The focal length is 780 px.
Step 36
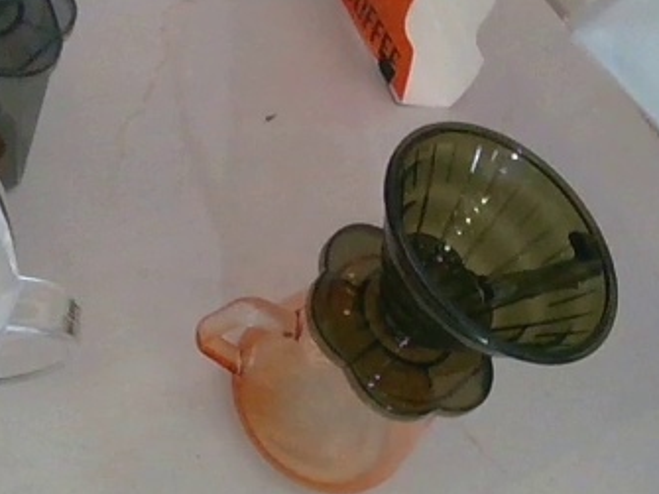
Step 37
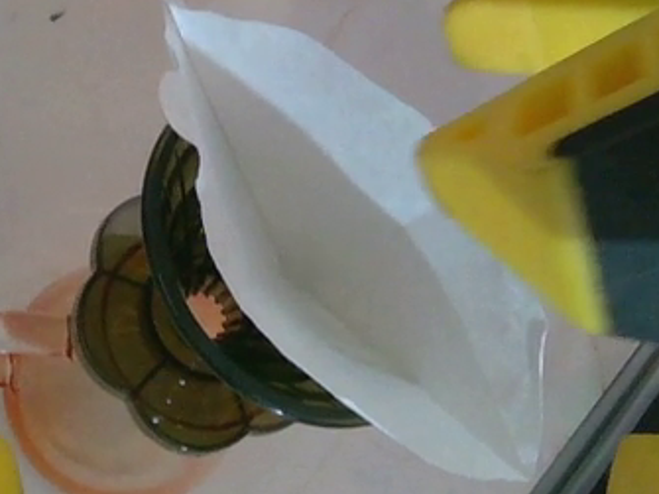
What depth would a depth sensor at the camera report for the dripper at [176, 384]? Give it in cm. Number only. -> 25.6
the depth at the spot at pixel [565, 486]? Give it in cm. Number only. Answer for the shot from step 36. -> 46.0
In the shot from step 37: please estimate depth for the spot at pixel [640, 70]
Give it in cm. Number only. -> 10.8
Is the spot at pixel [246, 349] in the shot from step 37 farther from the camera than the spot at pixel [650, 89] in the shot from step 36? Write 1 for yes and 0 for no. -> 0
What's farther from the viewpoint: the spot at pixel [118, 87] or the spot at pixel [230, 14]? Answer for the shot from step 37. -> spot at pixel [230, 14]
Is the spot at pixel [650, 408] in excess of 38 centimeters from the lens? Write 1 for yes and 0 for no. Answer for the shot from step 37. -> 1
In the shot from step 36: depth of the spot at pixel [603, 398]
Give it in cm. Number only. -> 51.8
